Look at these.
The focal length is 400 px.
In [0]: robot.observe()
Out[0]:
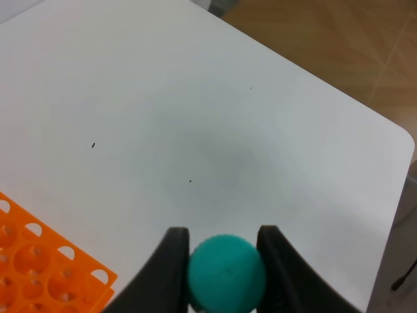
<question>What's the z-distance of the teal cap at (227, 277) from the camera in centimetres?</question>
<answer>9.4cm.</answer>
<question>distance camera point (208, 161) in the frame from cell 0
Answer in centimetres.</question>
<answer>45.4cm.</answer>
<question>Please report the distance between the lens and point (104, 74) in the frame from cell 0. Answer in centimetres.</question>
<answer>50.2cm.</answer>
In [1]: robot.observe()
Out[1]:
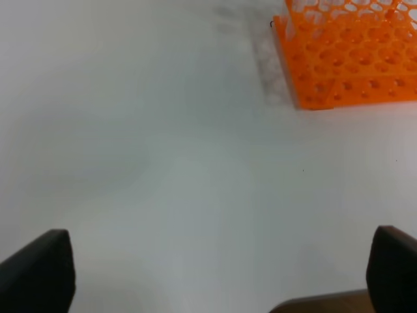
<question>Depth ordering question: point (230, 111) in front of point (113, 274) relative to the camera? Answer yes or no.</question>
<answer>No.</answer>
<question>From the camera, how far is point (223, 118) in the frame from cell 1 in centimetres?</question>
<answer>45.8cm.</answer>
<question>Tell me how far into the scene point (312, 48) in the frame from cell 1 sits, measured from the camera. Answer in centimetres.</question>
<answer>47.6cm.</answer>
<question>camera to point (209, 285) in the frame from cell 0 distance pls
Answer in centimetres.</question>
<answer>9.2cm.</answer>
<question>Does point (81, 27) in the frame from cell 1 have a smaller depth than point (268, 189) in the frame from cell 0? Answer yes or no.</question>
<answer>No.</answer>
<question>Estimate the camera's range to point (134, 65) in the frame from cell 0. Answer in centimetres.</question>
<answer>52.0cm.</answer>
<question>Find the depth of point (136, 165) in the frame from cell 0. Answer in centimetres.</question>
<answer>43.4cm.</answer>
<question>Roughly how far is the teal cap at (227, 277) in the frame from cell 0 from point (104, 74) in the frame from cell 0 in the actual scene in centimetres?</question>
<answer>44.9cm.</answer>
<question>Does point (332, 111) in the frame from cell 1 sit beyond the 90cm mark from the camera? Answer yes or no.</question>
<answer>No.</answer>
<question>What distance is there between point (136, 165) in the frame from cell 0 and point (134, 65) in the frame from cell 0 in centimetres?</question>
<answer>15.5cm.</answer>
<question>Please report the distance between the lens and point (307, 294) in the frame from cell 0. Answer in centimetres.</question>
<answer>7.5cm.</answer>
